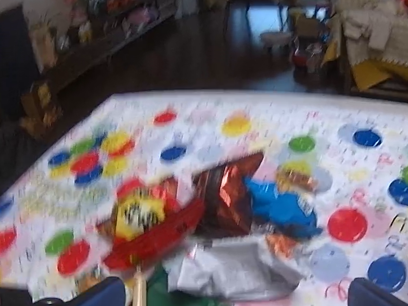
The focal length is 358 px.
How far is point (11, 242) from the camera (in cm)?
37.6
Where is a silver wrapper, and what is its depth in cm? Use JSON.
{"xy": [237, 270], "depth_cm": 29.4}
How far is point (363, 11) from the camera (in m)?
1.63
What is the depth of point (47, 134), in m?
2.05
